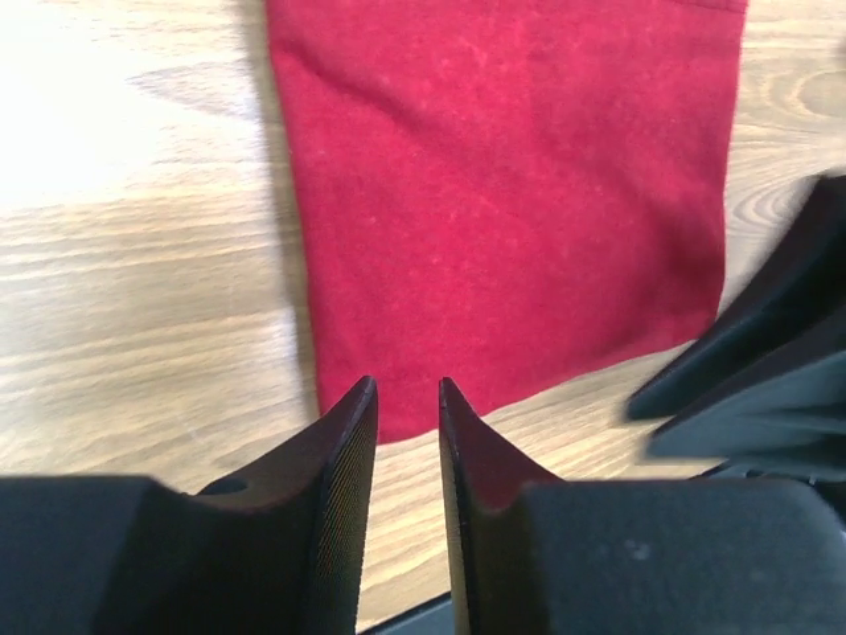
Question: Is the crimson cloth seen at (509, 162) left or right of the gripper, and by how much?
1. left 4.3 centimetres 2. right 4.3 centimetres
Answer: 2. right 4.3 centimetres

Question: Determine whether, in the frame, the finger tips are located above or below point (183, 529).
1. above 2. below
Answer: 1. above

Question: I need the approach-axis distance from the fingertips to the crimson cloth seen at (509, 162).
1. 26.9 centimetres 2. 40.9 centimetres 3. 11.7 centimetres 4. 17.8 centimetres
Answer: 3. 11.7 centimetres

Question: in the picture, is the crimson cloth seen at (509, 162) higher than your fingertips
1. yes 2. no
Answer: 1. yes

